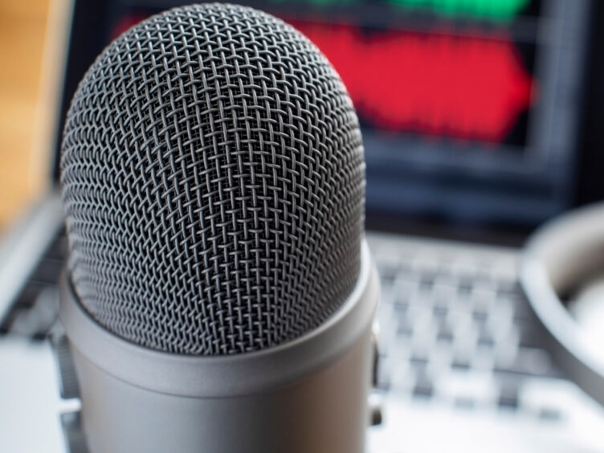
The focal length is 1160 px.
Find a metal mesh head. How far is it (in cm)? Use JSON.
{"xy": [211, 184], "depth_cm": 32.9}
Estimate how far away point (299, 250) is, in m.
0.34
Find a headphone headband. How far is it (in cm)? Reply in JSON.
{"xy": [593, 257], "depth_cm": 57.7}
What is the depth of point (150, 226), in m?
0.33
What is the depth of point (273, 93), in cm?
33.4
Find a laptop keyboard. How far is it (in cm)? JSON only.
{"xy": [458, 329], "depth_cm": 54.3}
